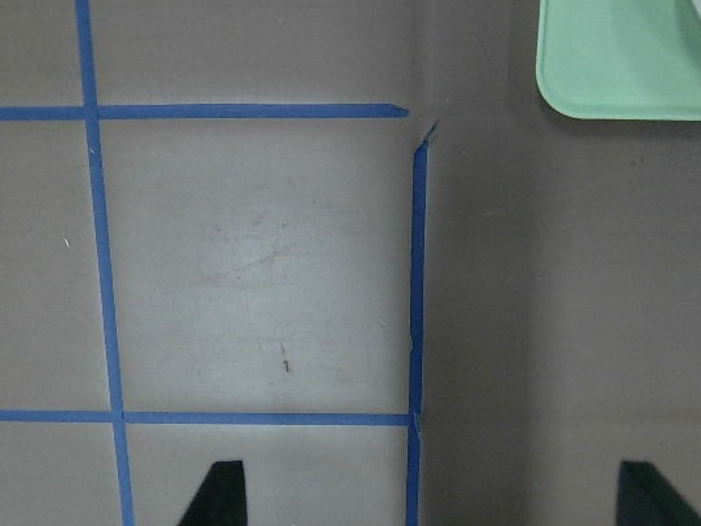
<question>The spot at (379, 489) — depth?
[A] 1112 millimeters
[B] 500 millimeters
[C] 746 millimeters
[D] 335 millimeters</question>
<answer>B</answer>
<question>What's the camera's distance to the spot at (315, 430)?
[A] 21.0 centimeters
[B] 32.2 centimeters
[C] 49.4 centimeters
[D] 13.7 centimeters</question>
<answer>C</answer>
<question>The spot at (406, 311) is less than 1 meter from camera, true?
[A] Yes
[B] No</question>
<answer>A</answer>
